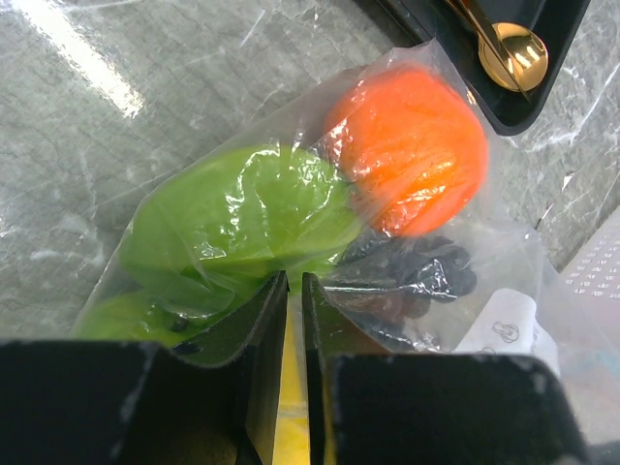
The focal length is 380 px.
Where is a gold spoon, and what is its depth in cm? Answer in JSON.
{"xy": [513, 55], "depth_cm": 24.0}
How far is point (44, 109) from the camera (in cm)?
13.4
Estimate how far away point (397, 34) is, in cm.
20.9
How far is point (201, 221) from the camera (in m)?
0.138
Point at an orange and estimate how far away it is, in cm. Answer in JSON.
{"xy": [405, 138], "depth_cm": 14.2}
